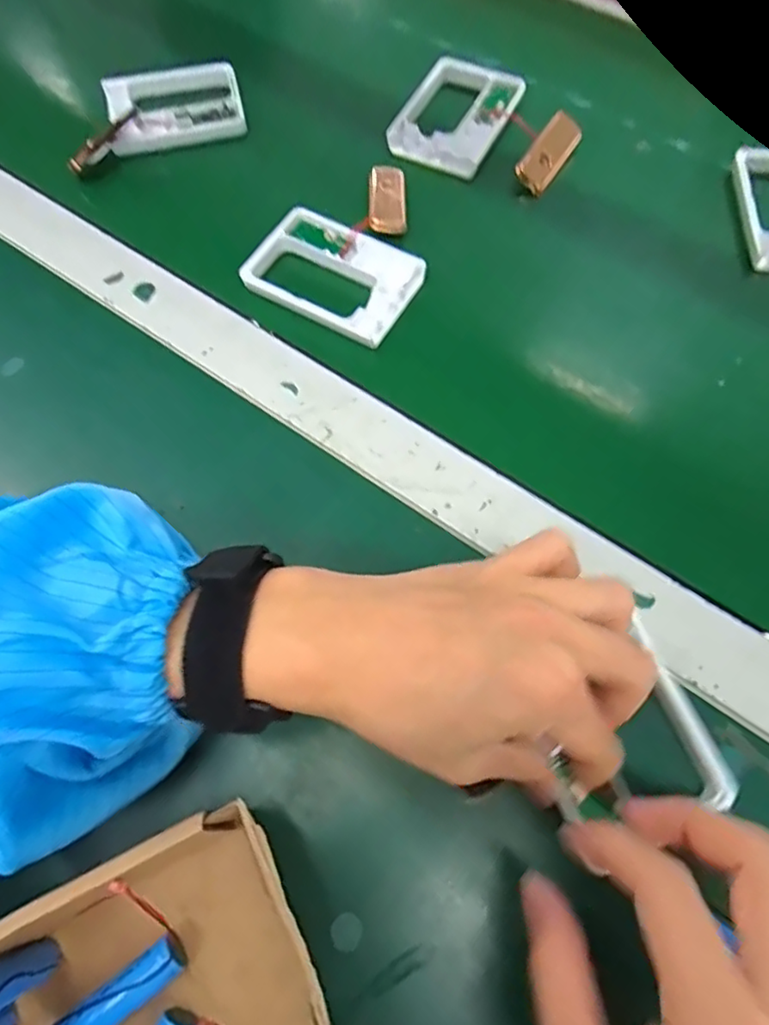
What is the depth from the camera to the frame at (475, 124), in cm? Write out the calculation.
Edge pixels: (485, 67), (423, 165)
Real size across the line of sight: about 8.3 cm
Size in pixels = sqrt((485 - 423)^2 + (165 - 67)^2) = 116 px
Focal length: about 610 px
Depth = focal length * real size / size in pixels = 610 * 8.3 / 116 = 43.6 cm
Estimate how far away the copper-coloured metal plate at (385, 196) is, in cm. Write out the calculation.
Edge pixels: (387, 165), (387, 235)
Real size across the line of sight: about 4.6 cm
Size in pixels = 235 - 165 = 70 px
Depth = focal length * real size / size in pixels = 610 * 4.6 / 70 = 40.1 cm
